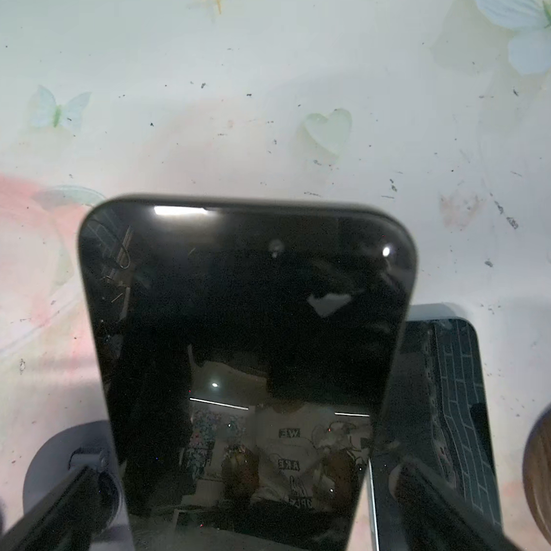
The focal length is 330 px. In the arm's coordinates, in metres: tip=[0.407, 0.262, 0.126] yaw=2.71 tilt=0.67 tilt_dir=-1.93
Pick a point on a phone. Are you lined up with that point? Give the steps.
Phone: pixel (249, 302)
Spot straight below the gripper: (239, 478)
Offset right in the image ≈ 0.005 m
Offset up in the image ≈ 0.042 m
Image right, in the arm's axes = (cos(yaw), sin(yaw)) = (cos(2.71), sin(2.71)) = (-0.908, 0.418)
Image up, in the arm's axes = (-sin(yaw), cos(yaw)) = (-0.418, -0.908)
Move = offset right * image right + offset up * image up = 0.005 * (-0.908, 0.418) + 0.042 * (-0.418, -0.908) = (-0.022, -0.036) m
Goal = tip + move = (0.407, 0.262) + (-0.022, -0.036) = (0.385, 0.226) m
Length of the move = sqrt((-0.022)^2 + (-0.036)^2) = 0.042 m
Lined up (within 0.02 m)? 0.042 >= 0.02, so no
